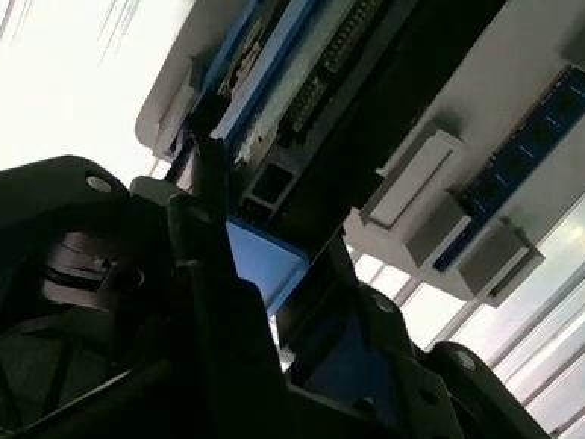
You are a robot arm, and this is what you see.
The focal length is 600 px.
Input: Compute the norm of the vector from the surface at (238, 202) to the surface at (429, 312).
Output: 0.253 m
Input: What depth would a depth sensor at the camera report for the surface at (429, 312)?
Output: 0.354 m
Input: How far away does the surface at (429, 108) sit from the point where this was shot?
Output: 0.283 m
